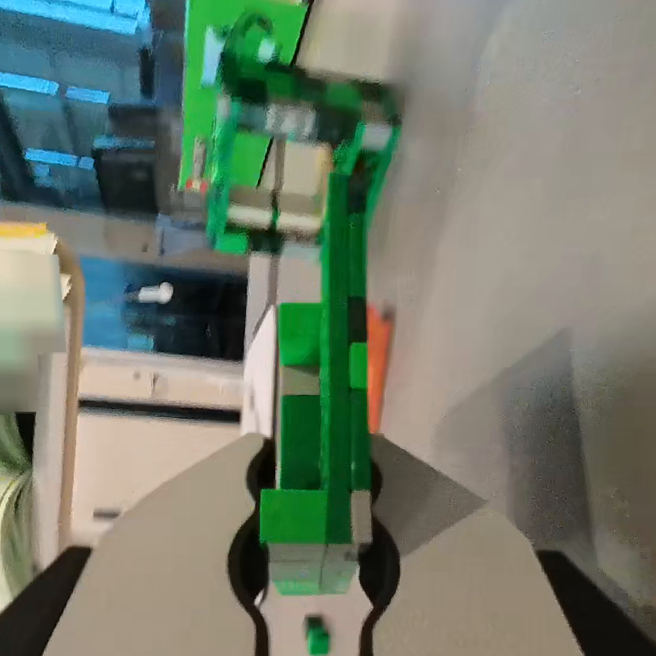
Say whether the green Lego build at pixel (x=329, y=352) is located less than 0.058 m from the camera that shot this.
No
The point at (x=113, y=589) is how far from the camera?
80 mm
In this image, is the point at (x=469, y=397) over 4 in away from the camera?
Yes
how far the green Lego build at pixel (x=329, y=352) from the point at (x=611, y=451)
55 mm
